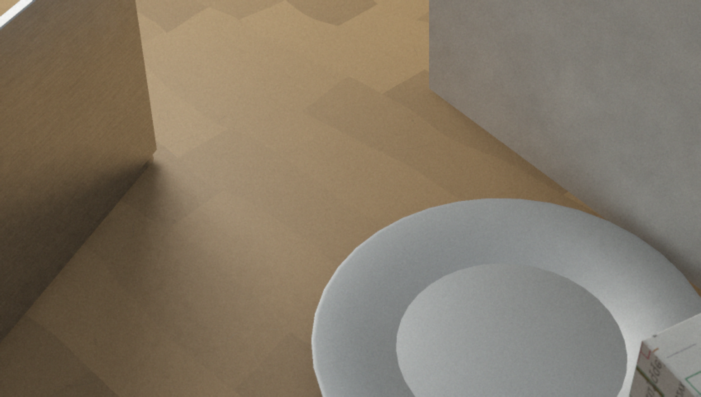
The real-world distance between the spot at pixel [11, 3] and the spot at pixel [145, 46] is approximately 18.6 cm.
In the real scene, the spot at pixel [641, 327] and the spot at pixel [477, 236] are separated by 13.2 cm, point to point.
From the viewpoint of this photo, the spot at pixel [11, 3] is 100.3 cm away.
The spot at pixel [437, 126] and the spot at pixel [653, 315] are 26.0 cm apart.
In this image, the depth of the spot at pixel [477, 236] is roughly 68.9 cm.
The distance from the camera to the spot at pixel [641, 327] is 62.1 cm.
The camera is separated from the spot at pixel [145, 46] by 92.5 cm.
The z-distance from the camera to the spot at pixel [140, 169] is 77.3 cm.
